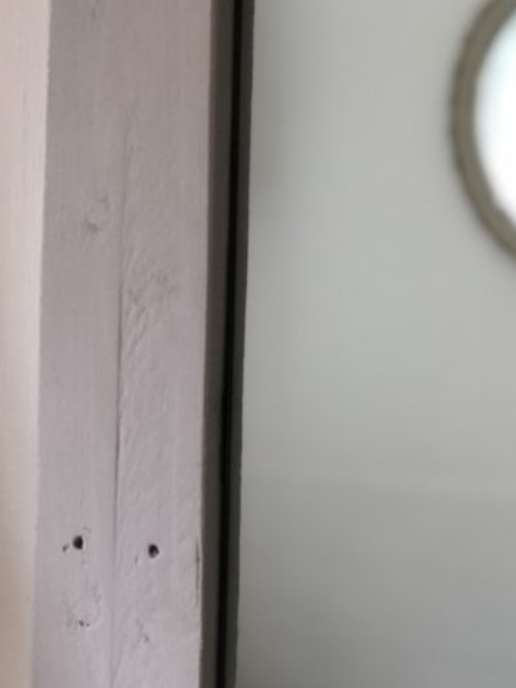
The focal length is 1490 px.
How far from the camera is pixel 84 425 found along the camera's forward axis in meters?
0.78

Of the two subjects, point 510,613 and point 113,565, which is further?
point 510,613

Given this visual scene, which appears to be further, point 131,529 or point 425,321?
point 425,321

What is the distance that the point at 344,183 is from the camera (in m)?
0.91

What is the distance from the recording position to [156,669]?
77 cm

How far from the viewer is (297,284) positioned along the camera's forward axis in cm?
87

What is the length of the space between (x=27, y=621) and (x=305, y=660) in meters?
0.51

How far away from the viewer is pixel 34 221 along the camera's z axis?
81 centimetres

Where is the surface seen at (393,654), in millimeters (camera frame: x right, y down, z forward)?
(129, 296, 1427)

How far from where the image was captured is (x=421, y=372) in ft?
3.75

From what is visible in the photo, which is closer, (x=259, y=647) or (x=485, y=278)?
(x=259, y=647)

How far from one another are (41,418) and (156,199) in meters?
0.13

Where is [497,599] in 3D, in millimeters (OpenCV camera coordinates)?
(218, 232, 1365)

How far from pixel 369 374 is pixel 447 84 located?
0.22 meters

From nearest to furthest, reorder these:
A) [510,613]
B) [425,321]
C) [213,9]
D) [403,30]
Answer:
[213,9] < [403,30] < [425,321] < [510,613]

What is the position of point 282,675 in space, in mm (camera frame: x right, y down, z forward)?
(20, 263, 1190)

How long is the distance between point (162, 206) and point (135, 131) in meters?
0.04

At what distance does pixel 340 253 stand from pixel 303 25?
0.55ft

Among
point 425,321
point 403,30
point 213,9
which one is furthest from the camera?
point 425,321

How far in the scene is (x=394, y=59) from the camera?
3.22 ft

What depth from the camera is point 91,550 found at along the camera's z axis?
0.78m

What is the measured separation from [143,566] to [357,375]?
1.18 ft

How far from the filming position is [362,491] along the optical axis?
129 cm
